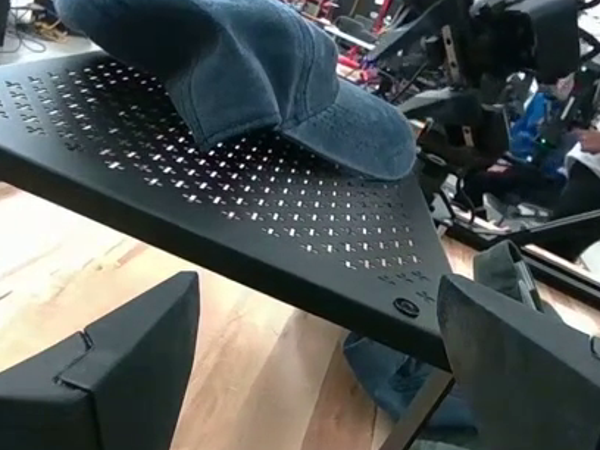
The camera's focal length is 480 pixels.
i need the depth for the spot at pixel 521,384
7.8 centimetres

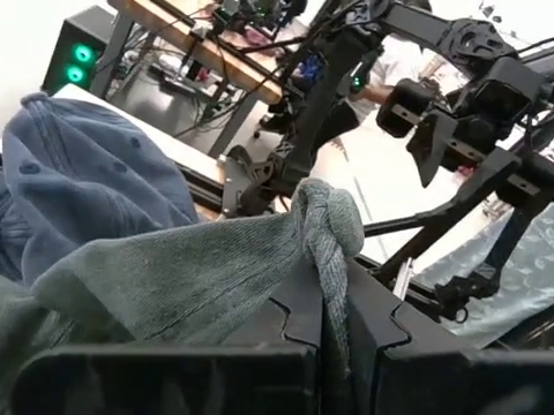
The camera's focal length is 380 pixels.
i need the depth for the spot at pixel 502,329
244.2 centimetres

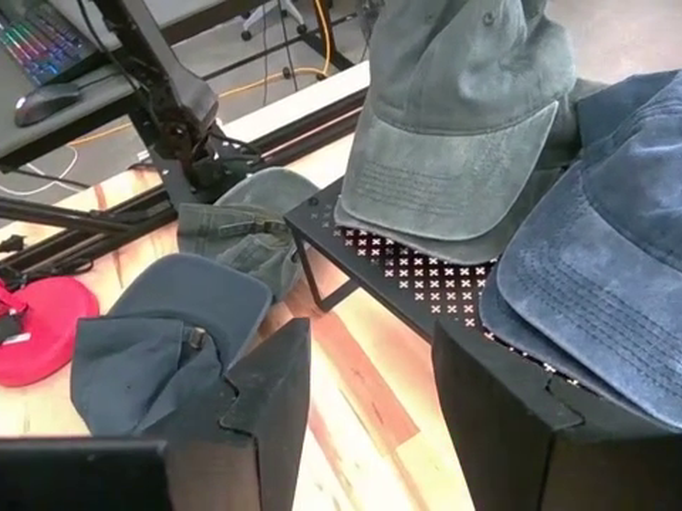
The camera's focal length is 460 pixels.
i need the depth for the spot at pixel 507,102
33.1 centimetres

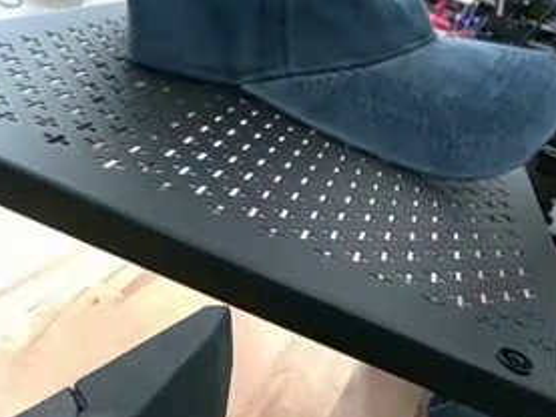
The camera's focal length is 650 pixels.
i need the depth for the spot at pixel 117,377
7.9 centimetres

